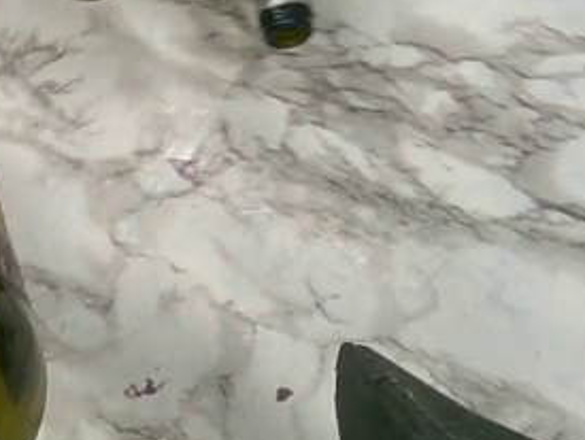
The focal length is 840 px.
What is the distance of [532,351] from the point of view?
1.459 feet

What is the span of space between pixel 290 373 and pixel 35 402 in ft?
0.940

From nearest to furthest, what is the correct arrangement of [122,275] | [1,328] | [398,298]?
[1,328], [398,298], [122,275]

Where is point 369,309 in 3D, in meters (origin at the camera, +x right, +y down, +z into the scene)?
(0.040, 0.049, 0.467)

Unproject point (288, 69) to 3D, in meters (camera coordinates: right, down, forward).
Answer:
(-0.004, -0.091, 0.513)

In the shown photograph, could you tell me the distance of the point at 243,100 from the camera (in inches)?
20.23

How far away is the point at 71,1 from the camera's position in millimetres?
560

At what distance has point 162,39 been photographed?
1.761ft

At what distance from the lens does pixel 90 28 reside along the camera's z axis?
55.1cm

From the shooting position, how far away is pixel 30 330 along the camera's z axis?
193 mm

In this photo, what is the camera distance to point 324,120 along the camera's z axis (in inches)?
19.68

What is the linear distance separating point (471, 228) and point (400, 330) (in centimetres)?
6.6

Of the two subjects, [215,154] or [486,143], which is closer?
[486,143]

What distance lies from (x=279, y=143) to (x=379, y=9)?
98mm

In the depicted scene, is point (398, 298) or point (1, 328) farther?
point (398, 298)

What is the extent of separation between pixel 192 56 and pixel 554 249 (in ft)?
0.789

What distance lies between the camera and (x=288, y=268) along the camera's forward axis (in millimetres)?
482

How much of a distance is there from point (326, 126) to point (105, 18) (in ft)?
0.566

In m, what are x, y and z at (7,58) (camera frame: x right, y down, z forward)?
(-0.197, -0.113, 0.560)

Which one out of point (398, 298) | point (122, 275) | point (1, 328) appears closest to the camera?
point (1, 328)

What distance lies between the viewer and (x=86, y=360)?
0.492 metres

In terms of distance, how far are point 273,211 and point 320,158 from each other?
0.133 ft
